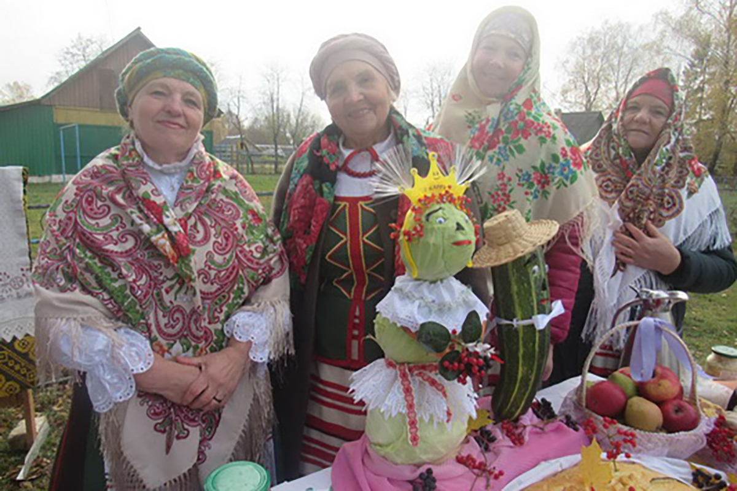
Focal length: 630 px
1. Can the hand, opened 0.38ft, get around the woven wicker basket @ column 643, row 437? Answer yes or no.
no
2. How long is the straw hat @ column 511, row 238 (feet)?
0.6ft
